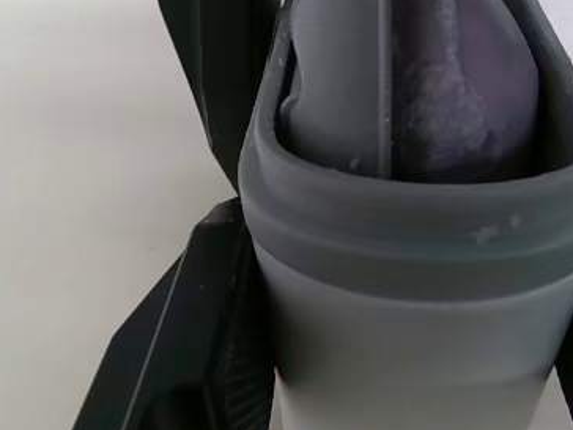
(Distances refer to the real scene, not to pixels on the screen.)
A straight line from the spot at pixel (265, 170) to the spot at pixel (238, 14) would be 1 in long.
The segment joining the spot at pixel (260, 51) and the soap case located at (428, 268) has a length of 2 in.
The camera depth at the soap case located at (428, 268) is 2 in.
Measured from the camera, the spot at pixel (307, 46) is 3 in away.
